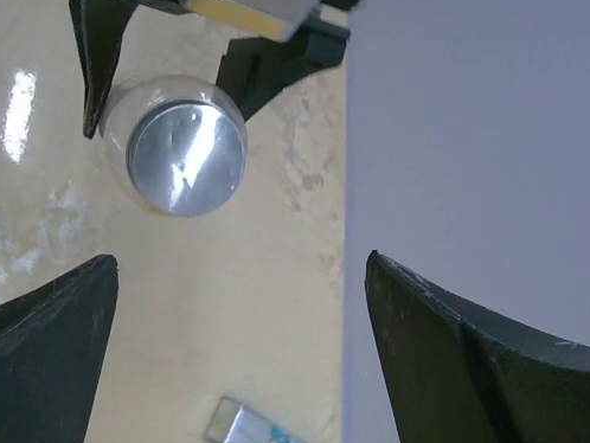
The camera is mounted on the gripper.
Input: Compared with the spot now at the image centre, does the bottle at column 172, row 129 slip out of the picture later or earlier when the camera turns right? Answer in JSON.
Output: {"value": "earlier"}
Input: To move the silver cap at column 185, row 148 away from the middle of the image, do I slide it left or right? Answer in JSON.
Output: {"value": "left"}
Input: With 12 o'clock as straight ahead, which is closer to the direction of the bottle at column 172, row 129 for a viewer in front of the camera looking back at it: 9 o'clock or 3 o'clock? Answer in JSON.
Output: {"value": "3 o'clock"}
